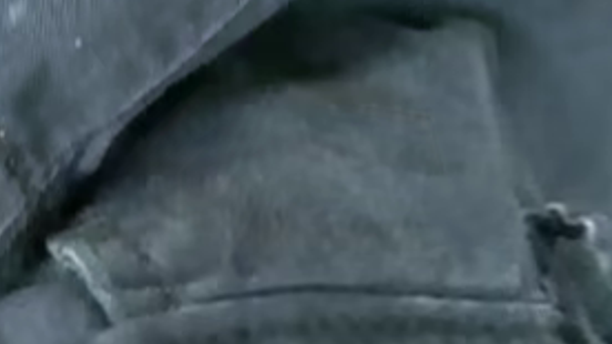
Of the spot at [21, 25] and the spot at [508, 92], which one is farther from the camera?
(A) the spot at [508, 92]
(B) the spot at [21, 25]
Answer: A
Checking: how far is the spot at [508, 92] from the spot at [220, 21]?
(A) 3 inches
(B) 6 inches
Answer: A
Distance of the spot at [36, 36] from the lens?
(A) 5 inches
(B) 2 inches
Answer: A
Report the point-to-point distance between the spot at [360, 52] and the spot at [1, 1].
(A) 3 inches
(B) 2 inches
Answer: A
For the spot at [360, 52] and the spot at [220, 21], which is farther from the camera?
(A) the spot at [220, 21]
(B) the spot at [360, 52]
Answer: B
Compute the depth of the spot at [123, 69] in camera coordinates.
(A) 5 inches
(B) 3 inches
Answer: A
